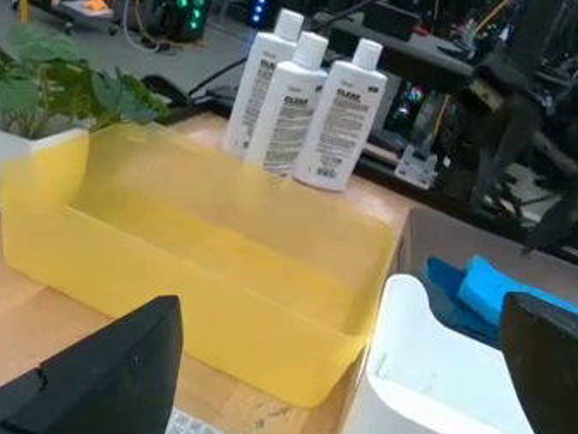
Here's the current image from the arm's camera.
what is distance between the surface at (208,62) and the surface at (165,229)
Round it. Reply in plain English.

roughly 387 cm

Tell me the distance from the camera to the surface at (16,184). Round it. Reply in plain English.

Roughly 34 cm from the viewpoint.

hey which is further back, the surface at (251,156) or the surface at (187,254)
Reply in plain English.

The surface at (251,156) is more distant.

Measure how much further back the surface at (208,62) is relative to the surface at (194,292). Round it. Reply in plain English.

381 cm.

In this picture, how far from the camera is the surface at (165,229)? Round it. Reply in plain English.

47 cm from the camera.

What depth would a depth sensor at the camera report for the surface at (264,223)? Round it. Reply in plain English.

It's about 48 cm away.

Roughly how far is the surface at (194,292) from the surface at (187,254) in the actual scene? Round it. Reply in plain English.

About 13 cm apart.

